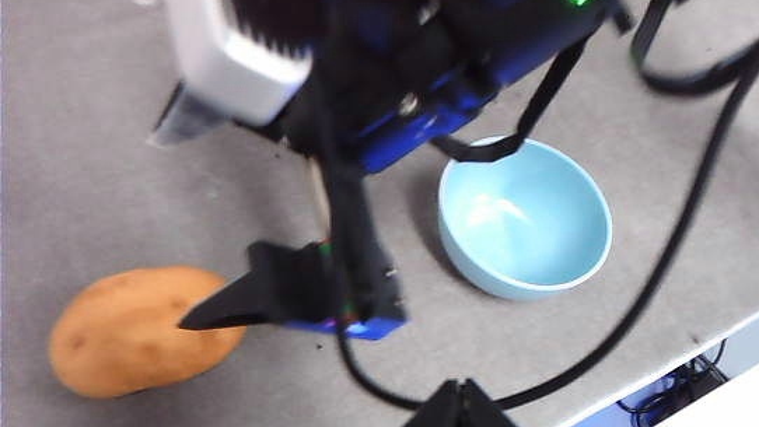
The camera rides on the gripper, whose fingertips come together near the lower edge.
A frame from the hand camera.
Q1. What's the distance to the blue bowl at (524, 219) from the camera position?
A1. 47.2 cm

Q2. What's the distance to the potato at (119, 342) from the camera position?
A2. 31.0 cm

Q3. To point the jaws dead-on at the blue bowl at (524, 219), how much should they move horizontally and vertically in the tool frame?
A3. Right by 4.8 cm, down by 5.7 cm

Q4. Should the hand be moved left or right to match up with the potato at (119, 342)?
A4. Left

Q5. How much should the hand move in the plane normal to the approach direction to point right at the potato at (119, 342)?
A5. Left by 16.5 cm, down by 6.9 cm

